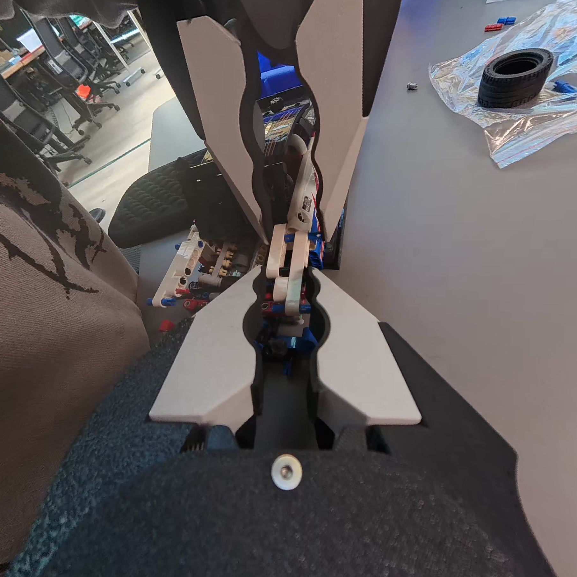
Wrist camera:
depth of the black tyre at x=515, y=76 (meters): 0.199
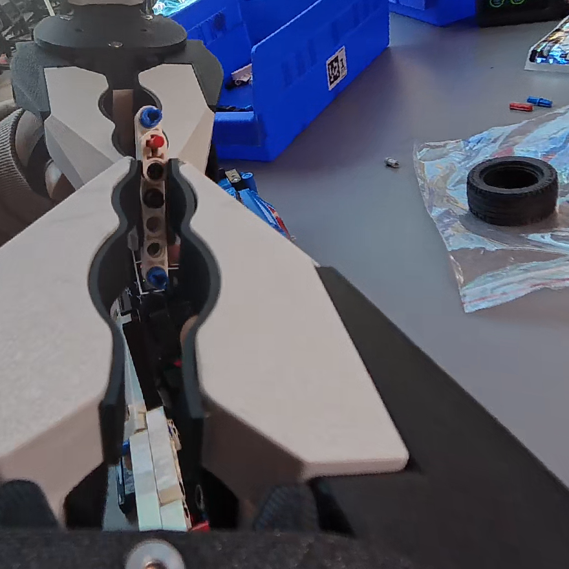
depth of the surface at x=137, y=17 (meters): 0.235
